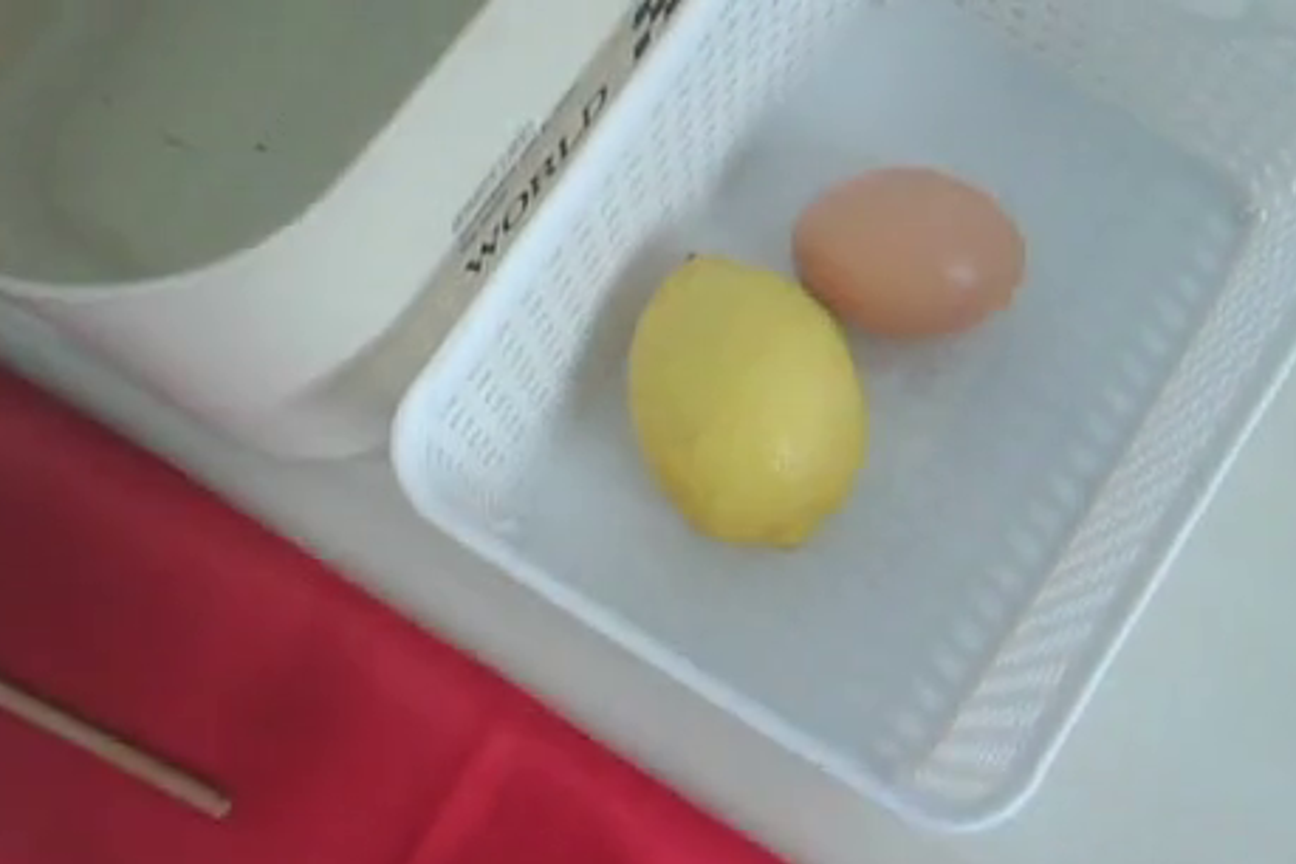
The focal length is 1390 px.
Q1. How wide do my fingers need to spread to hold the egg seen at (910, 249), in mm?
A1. 57

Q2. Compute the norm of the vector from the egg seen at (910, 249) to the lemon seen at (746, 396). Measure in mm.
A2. 59

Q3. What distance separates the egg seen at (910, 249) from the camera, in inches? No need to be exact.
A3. 13

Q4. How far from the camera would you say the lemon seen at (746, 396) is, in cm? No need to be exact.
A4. 31

